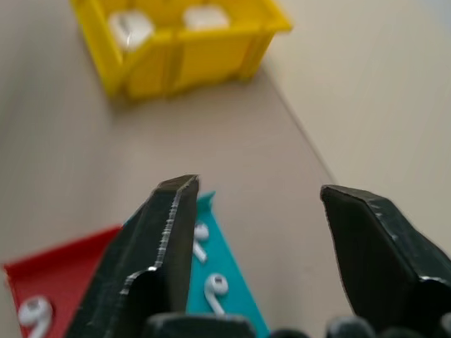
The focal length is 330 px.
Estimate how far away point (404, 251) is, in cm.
6.3
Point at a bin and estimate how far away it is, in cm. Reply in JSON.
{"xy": [175, 54], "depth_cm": 25.8}
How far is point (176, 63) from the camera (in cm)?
26.6
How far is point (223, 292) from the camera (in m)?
0.234
